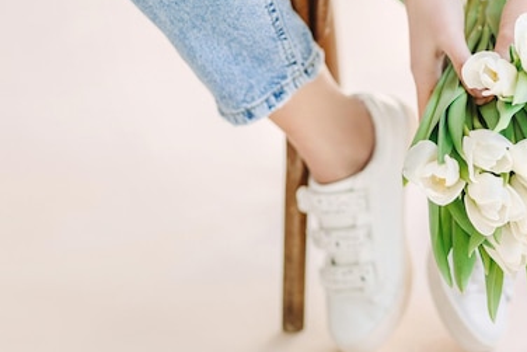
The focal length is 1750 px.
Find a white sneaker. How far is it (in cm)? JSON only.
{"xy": [366, 236], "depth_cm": 189.3}
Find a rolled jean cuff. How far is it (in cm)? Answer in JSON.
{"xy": [276, 93], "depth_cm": 175.7}
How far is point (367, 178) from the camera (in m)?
1.880
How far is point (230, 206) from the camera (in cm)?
221.3
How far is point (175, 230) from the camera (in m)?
2.166
